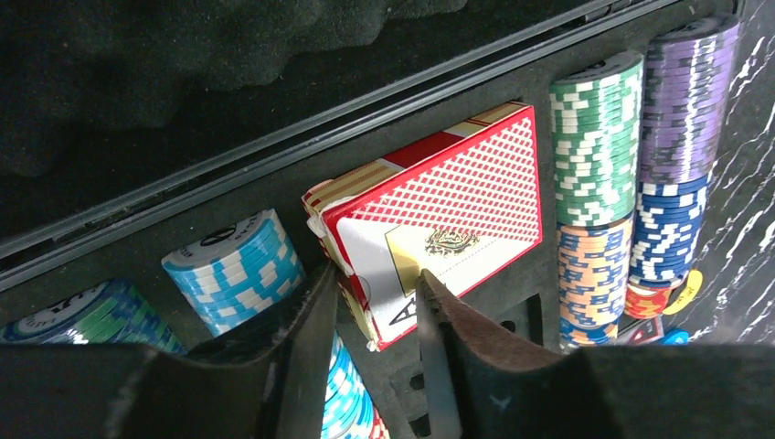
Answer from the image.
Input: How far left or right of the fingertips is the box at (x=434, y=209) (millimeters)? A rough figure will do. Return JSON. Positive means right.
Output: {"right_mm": 22}
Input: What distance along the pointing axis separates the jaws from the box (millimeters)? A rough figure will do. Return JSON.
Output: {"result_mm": 11}
